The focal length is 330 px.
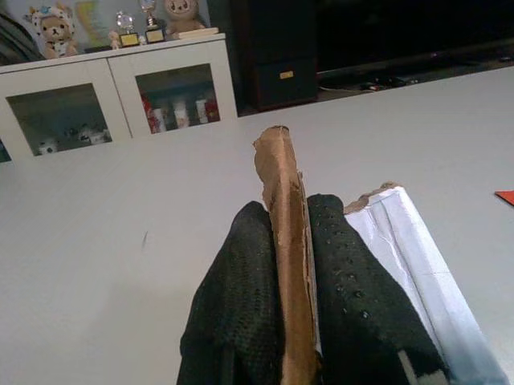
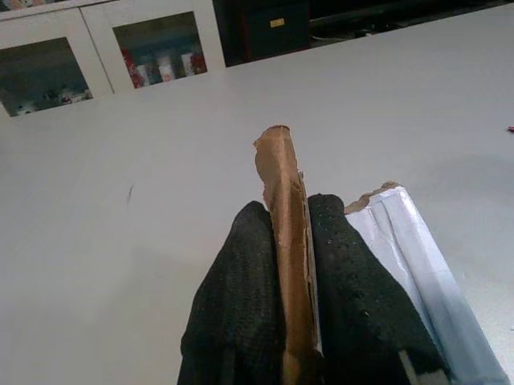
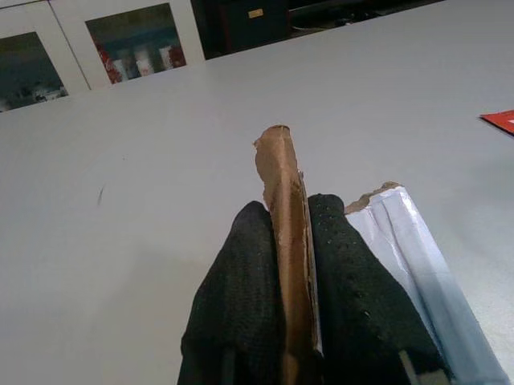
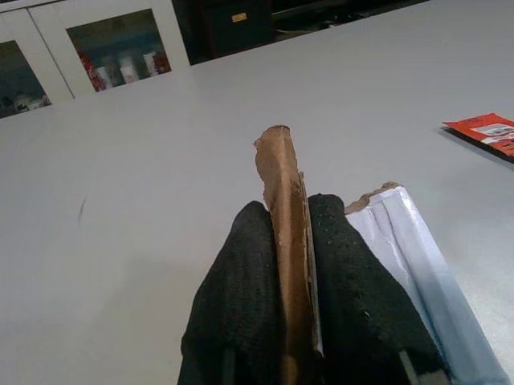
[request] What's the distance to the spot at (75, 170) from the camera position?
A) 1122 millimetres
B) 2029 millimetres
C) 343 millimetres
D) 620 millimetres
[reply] C
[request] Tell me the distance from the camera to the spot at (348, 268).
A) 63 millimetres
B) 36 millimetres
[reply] A
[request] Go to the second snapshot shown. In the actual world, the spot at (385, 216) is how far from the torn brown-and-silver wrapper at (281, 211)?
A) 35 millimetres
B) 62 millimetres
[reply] B
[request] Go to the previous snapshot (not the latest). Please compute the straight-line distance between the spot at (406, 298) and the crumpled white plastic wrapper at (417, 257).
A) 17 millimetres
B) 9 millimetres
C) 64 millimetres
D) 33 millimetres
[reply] C
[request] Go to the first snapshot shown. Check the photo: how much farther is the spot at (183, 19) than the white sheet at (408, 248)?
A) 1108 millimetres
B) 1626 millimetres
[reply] A
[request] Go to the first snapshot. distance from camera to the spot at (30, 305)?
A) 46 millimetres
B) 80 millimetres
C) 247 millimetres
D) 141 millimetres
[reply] C
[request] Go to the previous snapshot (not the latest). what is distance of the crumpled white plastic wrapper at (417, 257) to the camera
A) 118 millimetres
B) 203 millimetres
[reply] A
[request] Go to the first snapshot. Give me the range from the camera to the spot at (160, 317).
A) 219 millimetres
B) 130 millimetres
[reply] A
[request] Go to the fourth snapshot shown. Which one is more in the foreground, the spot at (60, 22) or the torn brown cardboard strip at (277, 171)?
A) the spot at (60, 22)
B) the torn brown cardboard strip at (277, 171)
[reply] B
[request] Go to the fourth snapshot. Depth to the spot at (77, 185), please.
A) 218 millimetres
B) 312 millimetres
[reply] B
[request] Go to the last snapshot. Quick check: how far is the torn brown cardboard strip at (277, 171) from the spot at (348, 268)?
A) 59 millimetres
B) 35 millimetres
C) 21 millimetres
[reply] B
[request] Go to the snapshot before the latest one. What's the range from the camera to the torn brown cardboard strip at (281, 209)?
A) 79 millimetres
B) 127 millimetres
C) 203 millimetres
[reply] A
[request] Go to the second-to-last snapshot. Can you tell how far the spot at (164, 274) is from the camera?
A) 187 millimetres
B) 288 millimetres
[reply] A
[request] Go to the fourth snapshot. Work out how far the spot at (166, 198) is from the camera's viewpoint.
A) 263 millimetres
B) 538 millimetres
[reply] A
